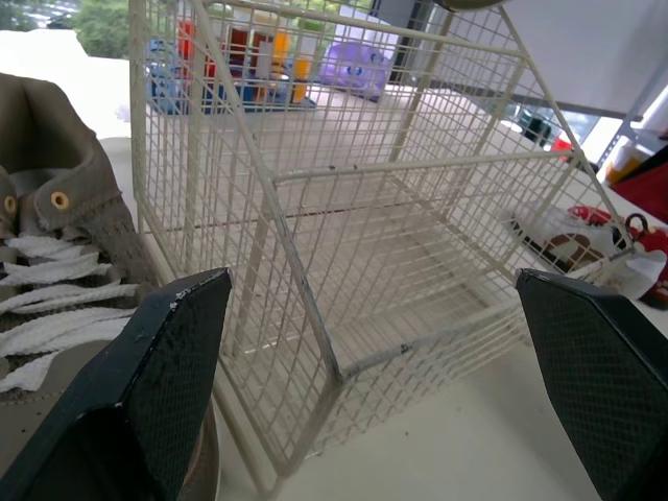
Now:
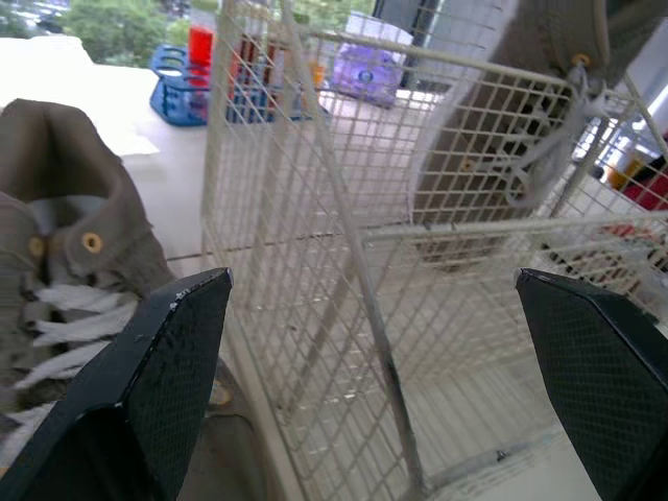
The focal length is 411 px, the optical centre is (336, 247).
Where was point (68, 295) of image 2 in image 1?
[34, 244]
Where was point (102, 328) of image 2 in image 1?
[63, 272]
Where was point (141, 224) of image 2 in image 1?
[110, 189]
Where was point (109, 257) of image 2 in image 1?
[75, 214]
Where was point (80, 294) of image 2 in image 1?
[46, 244]
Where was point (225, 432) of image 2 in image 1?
hidden
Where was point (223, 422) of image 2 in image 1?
hidden
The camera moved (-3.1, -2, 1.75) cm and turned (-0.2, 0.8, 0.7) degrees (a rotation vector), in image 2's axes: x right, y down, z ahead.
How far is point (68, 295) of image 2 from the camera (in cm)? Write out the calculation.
Same point in image 1: (34, 244)
Lens distortion: small
With the camera's turn undone = (34, 244) rotated by (0.2, -0.8, -0.7) degrees = (25, 246)
Parallax in y = 246 - 295 = -49 px
Pixels from centre = 246 - 247 = -1 px
Depth = (focal length * move down - pixels from centre * move ahead) / parallax = (411 * (-2) - (-1) * 1.75) / (-49) = (-822 - (-1.75)) / (-49) = -820.25 / (-49) = 16.7 cm
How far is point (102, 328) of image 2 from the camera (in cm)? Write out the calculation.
Same point in image 1: (63, 272)
Lens distortion: small
With the camera's turn undone = (63, 272) rotated by (0.2, -0.8, -0.7) degrees = (55, 274)
Parallax in y = 274 - 328 = -54 px
Pixels from centre = 274 - 247 = 27 px
Depth = (focal length * move down - pixels from centre * move ahead) / parallax = (411 * (-2) - 27 * 1.75) / (-54) = (-822 - 47.25) / (-54) = -869.25 / (-54) = 16.1 cm
